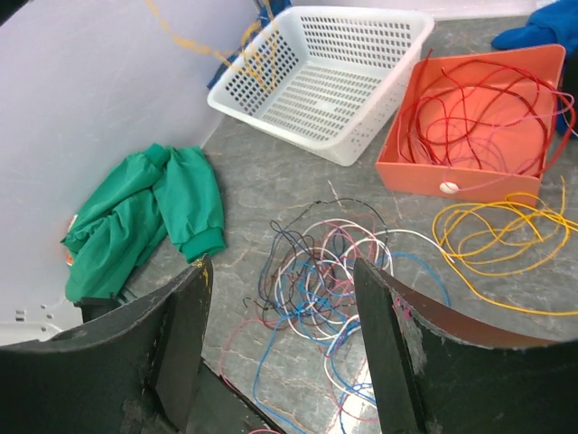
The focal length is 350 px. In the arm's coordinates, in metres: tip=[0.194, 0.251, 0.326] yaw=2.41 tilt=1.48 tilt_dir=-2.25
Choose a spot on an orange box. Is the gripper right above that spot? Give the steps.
Orange box: at (510, 146)
Spot straight below the gripper: (419, 381)
Error right in the image ≈ 0.174 m
Error up in the image ≈ 0.263 m
Image right, in the arm's axes = (cos(yaw), sin(yaw)) = (cos(2.41), sin(2.41)) = (-0.744, 0.668)
Image up, in the arm's axes = (-sin(yaw), cos(yaw)) = (-0.668, -0.744)
Move = error right × image right + error up × image up = 0.174 × (-0.744, 0.668) + 0.263 × (-0.668, -0.744) = (-0.305, -0.079) m
New position = tip + move = (0.194, 0.251) + (-0.305, -0.079) = (-0.111, 0.172) m
Length of the move = √((-0.305)² + (-0.079)²) = 0.315 m
Lined up (within 0.02 m)? 0.315 ≥ 0.02, so no
